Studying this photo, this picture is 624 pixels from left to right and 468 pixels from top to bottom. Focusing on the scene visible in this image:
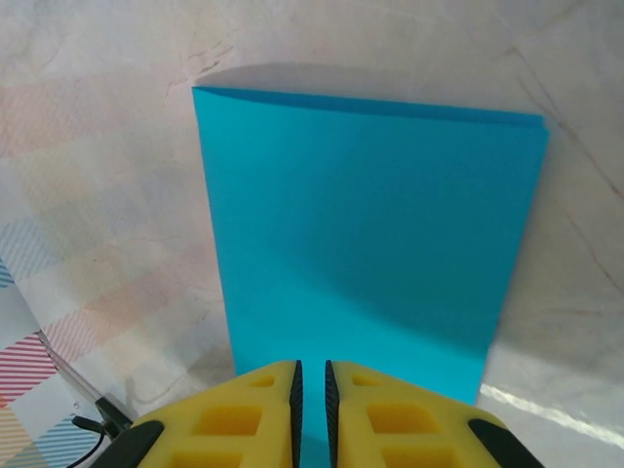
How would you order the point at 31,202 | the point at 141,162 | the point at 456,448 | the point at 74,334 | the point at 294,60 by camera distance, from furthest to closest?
1. the point at 74,334
2. the point at 31,202
3. the point at 141,162
4. the point at 294,60
5. the point at 456,448

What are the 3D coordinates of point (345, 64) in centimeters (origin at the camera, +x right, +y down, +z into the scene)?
(0.9, -3.8, 8.5)

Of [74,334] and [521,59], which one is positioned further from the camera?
[74,334]

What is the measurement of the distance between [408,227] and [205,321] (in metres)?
0.131

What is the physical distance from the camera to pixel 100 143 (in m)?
0.176

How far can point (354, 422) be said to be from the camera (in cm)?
6.2

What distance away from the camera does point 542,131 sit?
67 mm

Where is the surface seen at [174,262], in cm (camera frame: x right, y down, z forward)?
(-6.4, 1.3, 18.3)

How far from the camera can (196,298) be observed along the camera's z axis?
0.605ft

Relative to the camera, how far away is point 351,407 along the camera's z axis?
0.067 meters

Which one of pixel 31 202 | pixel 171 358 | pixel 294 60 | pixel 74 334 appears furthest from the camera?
pixel 74 334

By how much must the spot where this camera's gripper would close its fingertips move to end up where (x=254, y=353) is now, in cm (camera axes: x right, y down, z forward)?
(-2.5, 1.7, 7.6)

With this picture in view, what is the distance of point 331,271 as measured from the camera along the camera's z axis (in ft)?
0.376

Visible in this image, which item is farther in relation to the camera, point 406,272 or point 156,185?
point 156,185

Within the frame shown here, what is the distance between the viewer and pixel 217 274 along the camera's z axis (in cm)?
16.1

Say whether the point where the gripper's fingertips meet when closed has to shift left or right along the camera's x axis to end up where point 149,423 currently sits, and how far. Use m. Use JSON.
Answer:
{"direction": "left", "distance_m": 0.028}

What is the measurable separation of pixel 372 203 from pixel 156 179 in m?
0.103

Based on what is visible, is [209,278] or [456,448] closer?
[456,448]

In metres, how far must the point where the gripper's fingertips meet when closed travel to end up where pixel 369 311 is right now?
0.028

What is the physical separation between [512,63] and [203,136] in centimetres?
9.1

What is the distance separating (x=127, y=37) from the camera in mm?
129

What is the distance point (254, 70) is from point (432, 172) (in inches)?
2.15

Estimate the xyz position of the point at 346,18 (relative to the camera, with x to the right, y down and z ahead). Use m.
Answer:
(0.008, -0.046, 0.080)

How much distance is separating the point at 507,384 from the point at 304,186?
7.3 centimetres

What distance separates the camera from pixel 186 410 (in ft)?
0.219

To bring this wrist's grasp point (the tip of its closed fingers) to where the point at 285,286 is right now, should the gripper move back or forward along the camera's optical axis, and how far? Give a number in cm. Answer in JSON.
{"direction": "forward", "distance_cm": 4.0}
